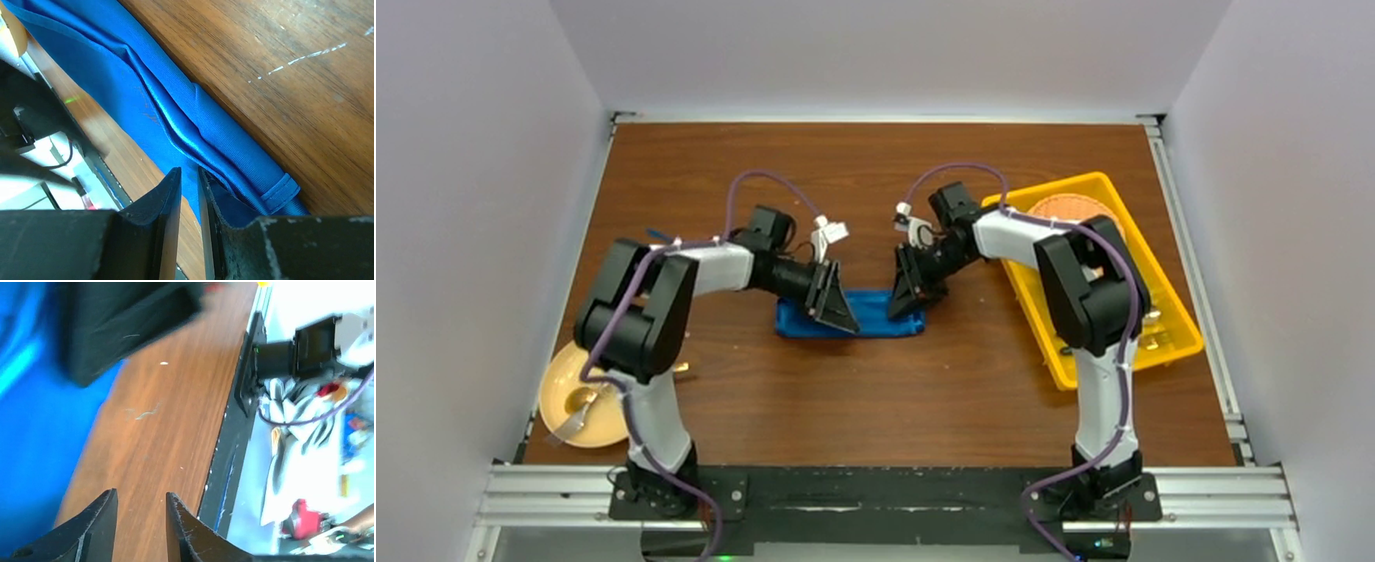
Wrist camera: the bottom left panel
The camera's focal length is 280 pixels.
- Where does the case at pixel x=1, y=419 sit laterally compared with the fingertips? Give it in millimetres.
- Left: 66 mm.
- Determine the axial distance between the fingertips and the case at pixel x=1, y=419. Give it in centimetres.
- Approximately 2.0 cm.
